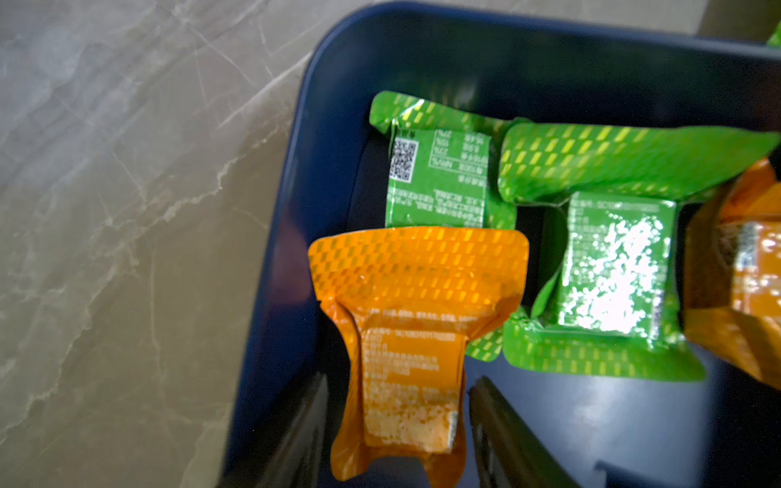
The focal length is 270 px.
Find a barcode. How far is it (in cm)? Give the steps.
Position in the image: (405, 146)
Edge pixels: (399, 180), (407, 139)
Apparent span = √((407 - 399)² + (180 - 139)²) = 42 px
True span ≈ 1.4 cm
Distance from the camera = focal length · true span / apparent span = 270 · 1.4 / 42 = 9.0 cm
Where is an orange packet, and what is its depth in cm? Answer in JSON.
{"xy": [416, 288], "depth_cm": 8.5}
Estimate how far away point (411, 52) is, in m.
0.083
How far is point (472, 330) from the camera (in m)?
0.084
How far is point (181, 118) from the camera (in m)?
0.128
